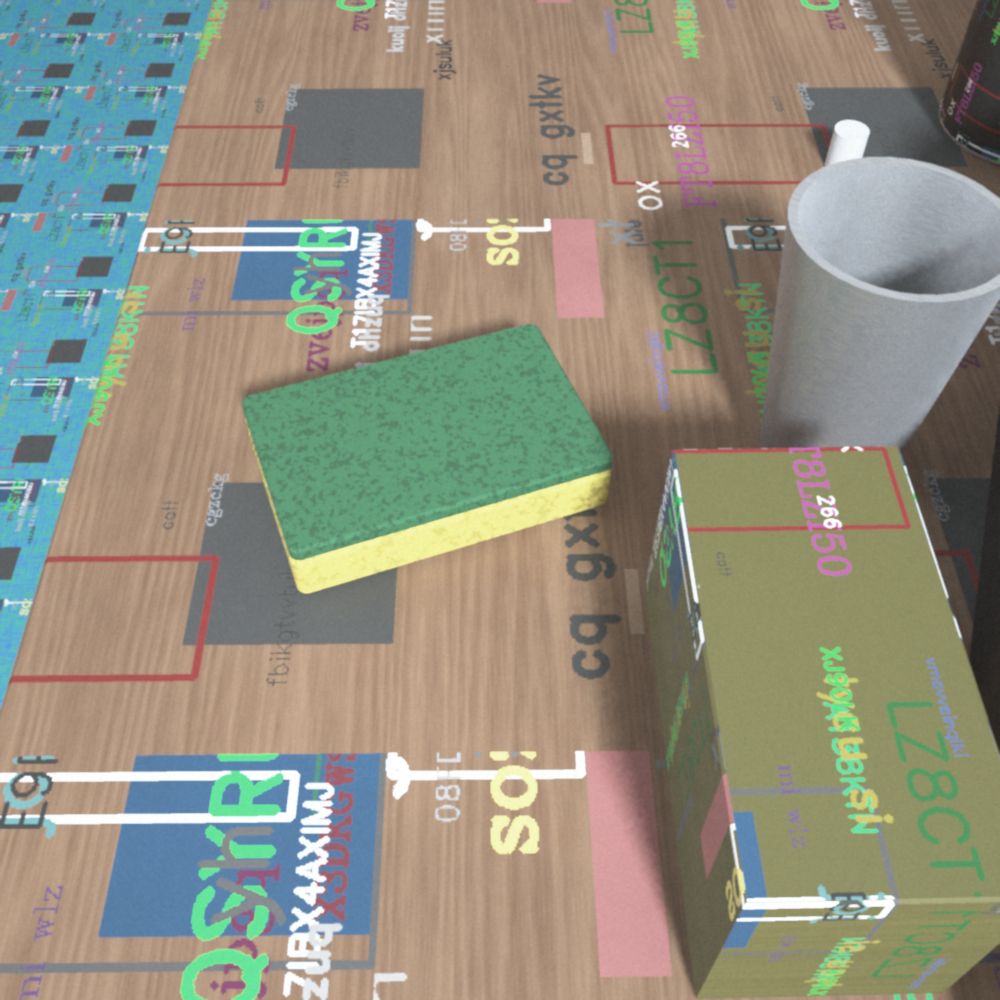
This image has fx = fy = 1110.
The sponge at (424, 455) — real length?
The longest measurement of the sponge at (424, 455) is around 10.9 centimetres.

Checking: how far is the box at (819, 729) from my camera right now?
Along the camera's viewing axis, the box at (819, 729) is 25.2 centimetres out.

